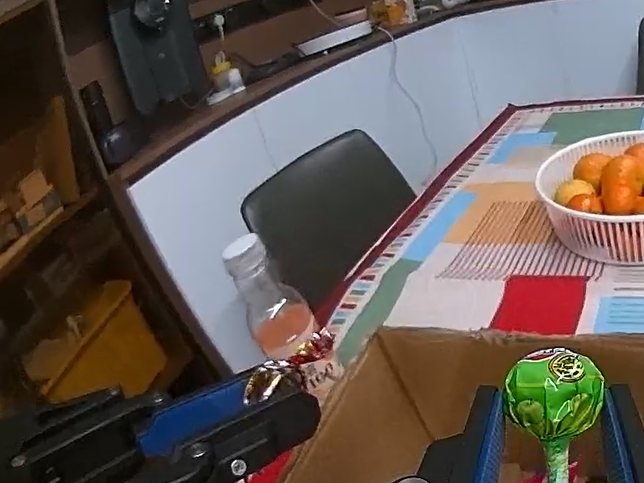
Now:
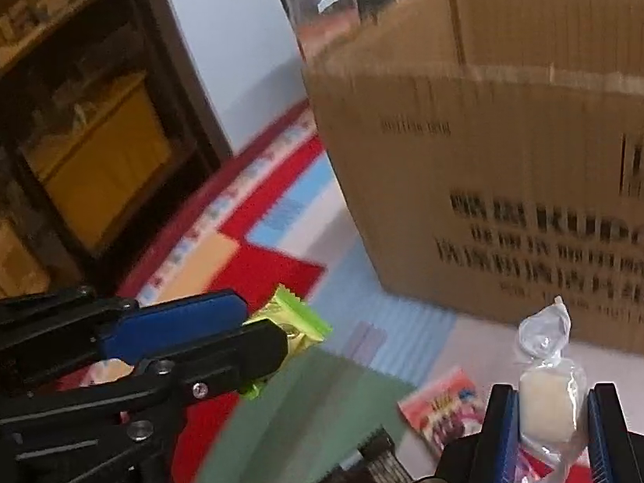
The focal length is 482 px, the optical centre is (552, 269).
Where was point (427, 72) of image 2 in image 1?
out of view
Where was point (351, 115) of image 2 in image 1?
out of view
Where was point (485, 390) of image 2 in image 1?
out of view
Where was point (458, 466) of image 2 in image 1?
on the gripper
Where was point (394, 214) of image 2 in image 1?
out of view
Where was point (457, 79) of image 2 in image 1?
out of view
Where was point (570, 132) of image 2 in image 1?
out of view
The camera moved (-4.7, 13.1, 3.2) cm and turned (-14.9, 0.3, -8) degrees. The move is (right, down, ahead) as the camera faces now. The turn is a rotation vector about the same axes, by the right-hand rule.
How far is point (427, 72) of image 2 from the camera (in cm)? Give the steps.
In image 1: out of view, so can't triangulate
Depth: about 15.2 cm
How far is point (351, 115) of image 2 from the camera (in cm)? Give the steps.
In image 1: out of view, so can't triangulate
Depth: about 17.7 cm
